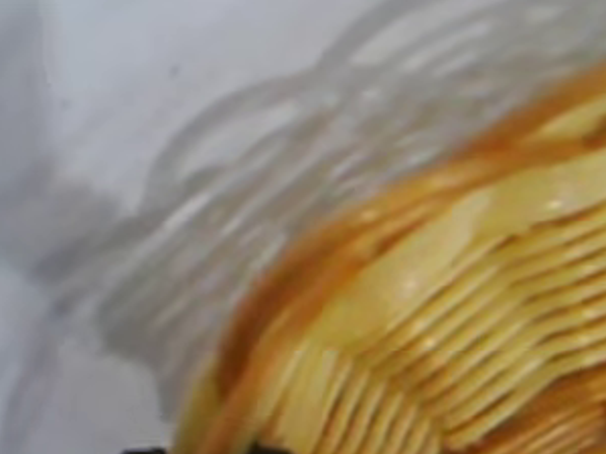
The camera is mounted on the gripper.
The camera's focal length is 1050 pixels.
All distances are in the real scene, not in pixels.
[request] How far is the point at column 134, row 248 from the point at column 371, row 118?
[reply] About 0.04 m, straight-line.
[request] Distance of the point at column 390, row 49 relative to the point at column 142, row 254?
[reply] 0.04 m or so.
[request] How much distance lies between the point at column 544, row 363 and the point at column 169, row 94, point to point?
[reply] My estimate is 0.07 m.
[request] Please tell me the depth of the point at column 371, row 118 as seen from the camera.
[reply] Around 0.15 m.
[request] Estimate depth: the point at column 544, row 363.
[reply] Maybe 0.16 m.
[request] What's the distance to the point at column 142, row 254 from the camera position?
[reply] Looks like 0.14 m.
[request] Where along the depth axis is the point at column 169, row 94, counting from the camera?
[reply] Estimated at 0.14 m.
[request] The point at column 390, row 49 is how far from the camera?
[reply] The camera is 0.14 m from the point at column 390, row 49.
